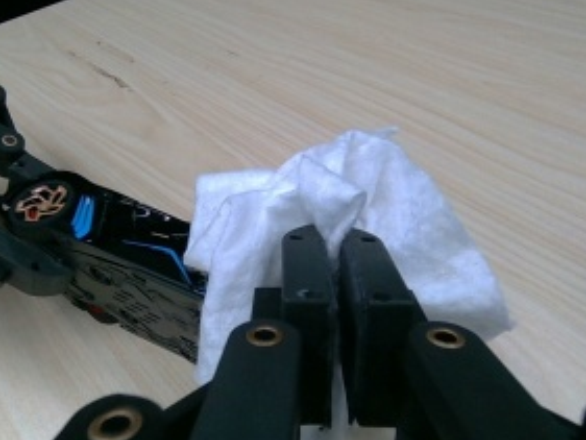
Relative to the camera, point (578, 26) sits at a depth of 35 centimetres.
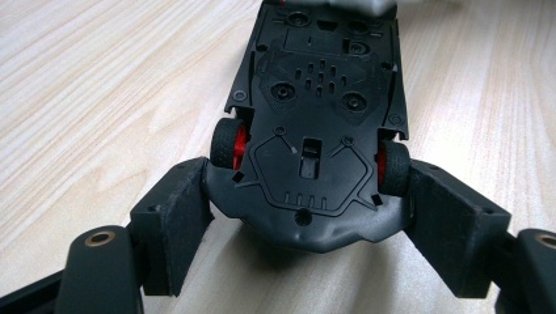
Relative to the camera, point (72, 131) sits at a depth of 15 centimetres.
